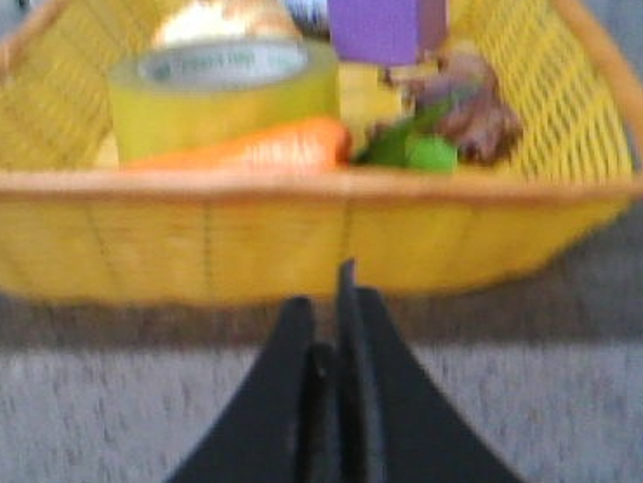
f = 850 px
The lateral offset of the tape at (207,92) from the gripper fingertips is 5 cm left.
Only counting the approach direction, the yellow basket at (53,242) is forward of the fingertip plane by 17 cm.
The side offset from the fingertips to the yellow basket at (53,242) works out to 10 cm left.
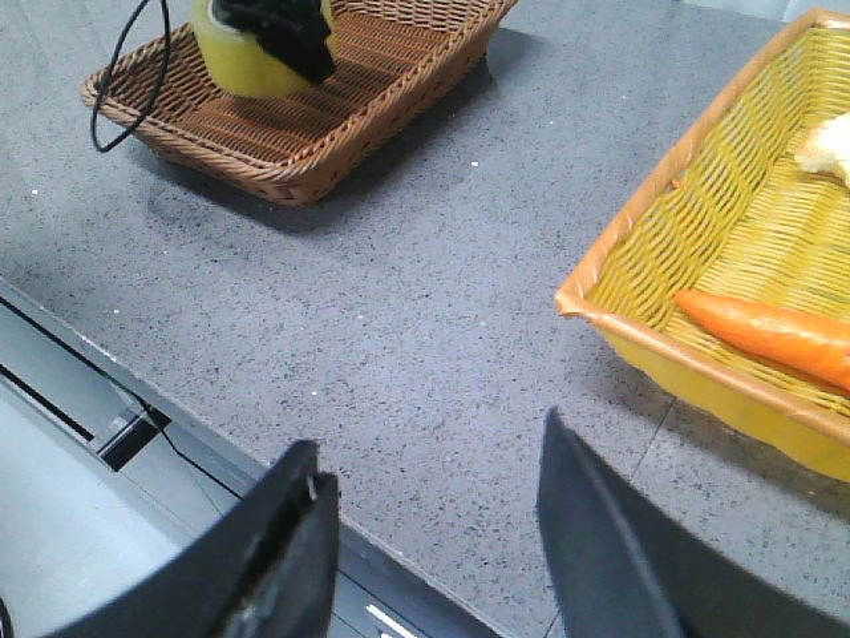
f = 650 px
The lateral offset of the carrot at (806,342) from the gripper fingertips is 19 cm right.
Only counting the approach direction, the yellow basket at (727,218) is forward of the fingertip plane by 33 cm.
The side offset from the fingertips to the yellow basket at (727,218) works out to 20 cm right.
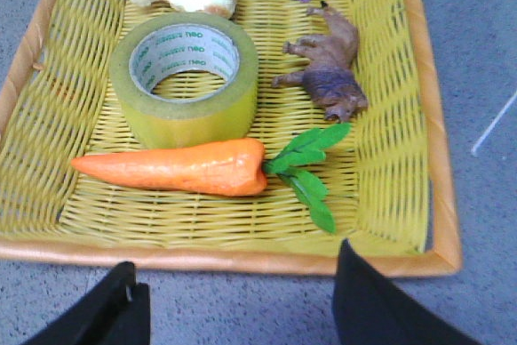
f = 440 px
The lateral offset of the yellow basket at (24,207) from the gripper fingertips is 14 cm left.
Only counting the approach direction, the tape at (174,43) is forward of the fingertip plane by 27 cm.
The side offset from the fingertips to the tape at (174,43) works out to 5 cm left.
